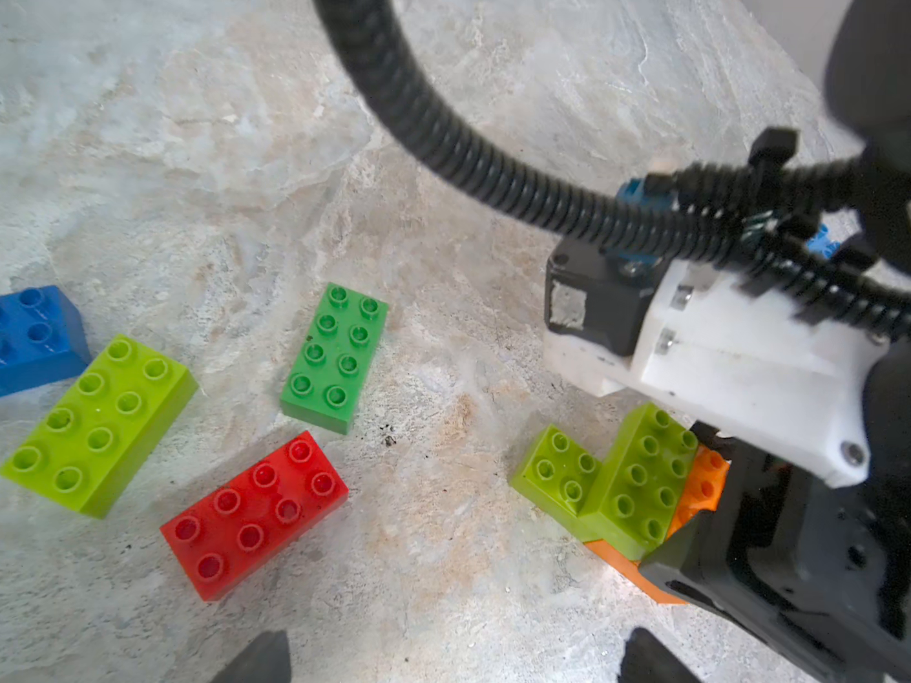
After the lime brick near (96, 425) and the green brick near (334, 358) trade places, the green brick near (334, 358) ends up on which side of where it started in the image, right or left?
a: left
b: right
a: left

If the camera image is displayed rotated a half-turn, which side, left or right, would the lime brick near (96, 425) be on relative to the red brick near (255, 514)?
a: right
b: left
a: right

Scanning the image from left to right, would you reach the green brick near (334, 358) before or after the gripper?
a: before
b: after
a: before

